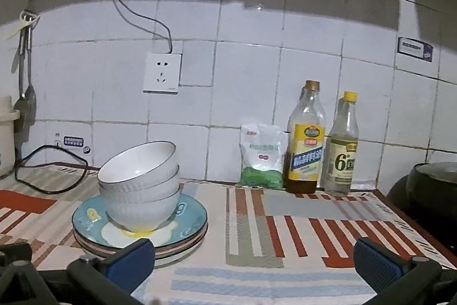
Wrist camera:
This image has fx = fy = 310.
Input: When you look at this photo, can you tell me which of the two, the plate located at 90,219 or the wall socket located at 162,70, is positioned farther away from the camera that took it?
(1) the plate (2) the wall socket
Output: (2)
Input: The bag located at 263,144 — depth?
(1) 28.6 in (2) 63.5 in (3) 42.6 in (4) 19.2 in
Output: (1)
Input: open gripper how much for the bag located at 263,144?
(1) 2.7 in (2) 5.9 in (3) 1.8 in (4) 4.0 in
Output: (4)
Input: Give me a length estimate for the bag located at 263,144.
(1) 2.9 in (2) 11.7 in (3) 1.4 in (4) 5.8 in
Output: (4)
